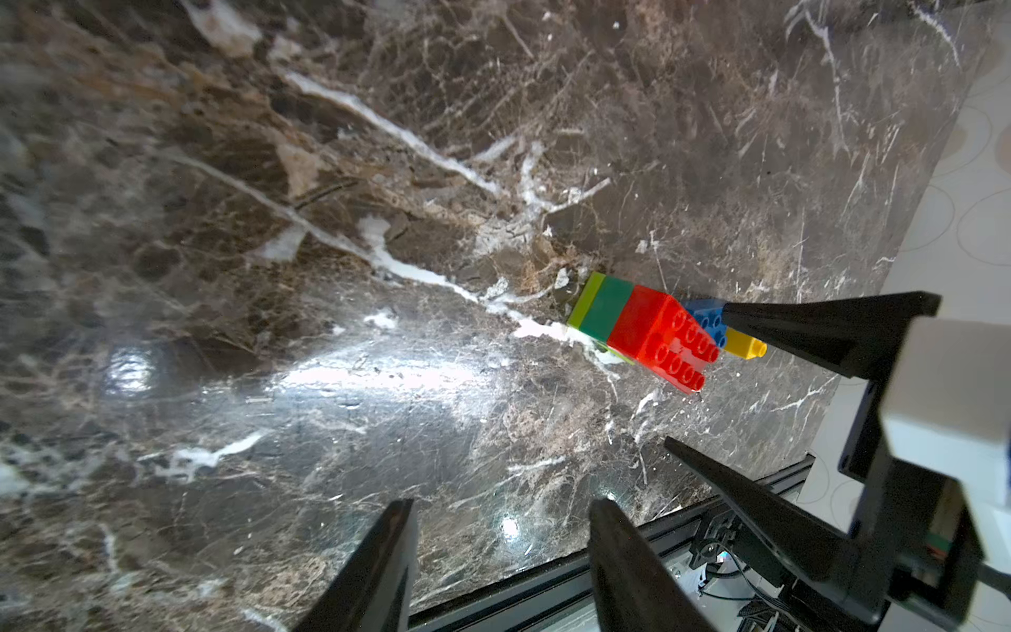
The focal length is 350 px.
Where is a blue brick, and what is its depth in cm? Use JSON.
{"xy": [707, 310], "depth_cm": 24.1}
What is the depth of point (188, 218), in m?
0.102
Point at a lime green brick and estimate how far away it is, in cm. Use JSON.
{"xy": [598, 277], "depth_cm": 19.1}
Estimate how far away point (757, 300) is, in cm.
32.5
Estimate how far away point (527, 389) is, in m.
0.196
